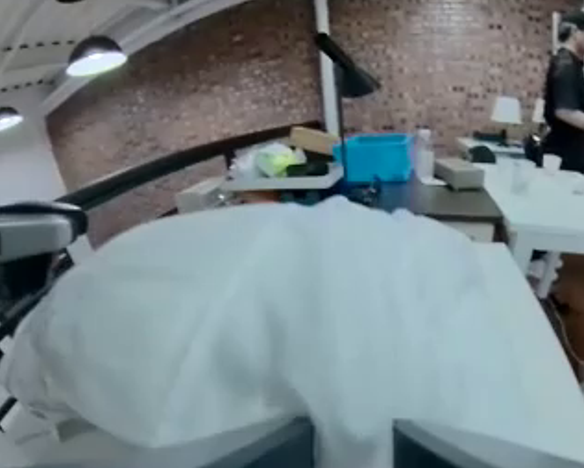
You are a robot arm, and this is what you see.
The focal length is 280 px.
Relative to the camera, the spot at pixel (376, 126) sits at a depth of 2.67 m.
The spot at pixel (363, 132) appears at a camera distance of 2.75 m.
Measured point to point, the spot at pixel (413, 180) and the spot at pixel (132, 104) are 4.24 m apart.
distance from the spot at pixel (376, 126) to the spot at pixel (176, 135) is roughly 2.56 m
Measured in 3D, the distance from the spot at pixel (363, 132) to the spot at pixel (287, 184) is 2.21 m.
Seen from the camera, the spot at pixel (156, 161) lies at a depth of 1.16 m.
